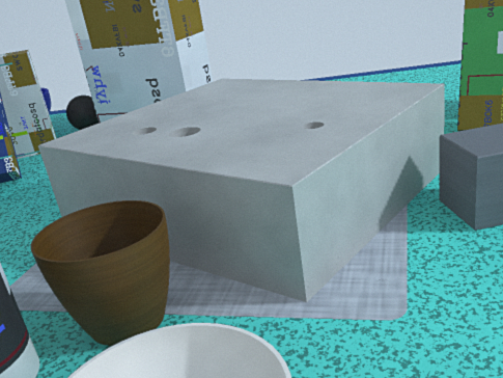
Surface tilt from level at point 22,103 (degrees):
90 degrees
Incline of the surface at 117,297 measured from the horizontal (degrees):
79 degrees
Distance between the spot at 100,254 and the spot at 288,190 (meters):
0.106 meters
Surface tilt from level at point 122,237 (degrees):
80 degrees
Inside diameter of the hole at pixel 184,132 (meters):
0.020 meters
